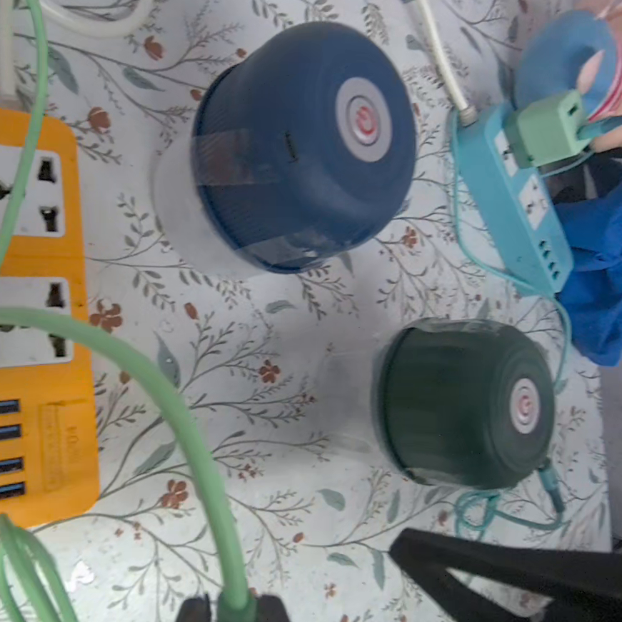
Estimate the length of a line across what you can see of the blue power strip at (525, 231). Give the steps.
True size ~ 15.4 cm
Edges: (477, 120), (552, 292)
Size in pixels = sqrt((552 - 477)**2 + (292 - 120)**2) = 188 px
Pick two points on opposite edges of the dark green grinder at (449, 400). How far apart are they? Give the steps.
True size ~ 9.1 cm
Edges: (374, 393), (554, 412)
Size in pixels = sqrt((554 - 374)**2 + (412 - 393)**2) = 181 px
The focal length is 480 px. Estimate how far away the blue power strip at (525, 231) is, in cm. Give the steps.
Distance from the camera = focal length * true size / size in pixels = 480 * 15.4 / 188 = 39.3 cm
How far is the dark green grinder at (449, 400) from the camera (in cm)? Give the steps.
Distance from the camera = focal length * true size / size in pixels = 480 * 9.1 / 181 = 24.1 cm
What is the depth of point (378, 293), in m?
0.338
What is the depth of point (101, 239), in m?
0.239
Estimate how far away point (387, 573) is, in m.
0.333
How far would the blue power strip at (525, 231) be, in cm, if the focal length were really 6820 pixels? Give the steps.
Distance from the camera = focal length * true size / size in pixels = 6820 * 15.4 / 188 = 558.7 cm
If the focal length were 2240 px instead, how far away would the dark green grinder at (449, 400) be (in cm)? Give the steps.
Distance from the camera = focal length * true size / size in pixels = 2240 * 9.1 / 181 = 112.6 cm
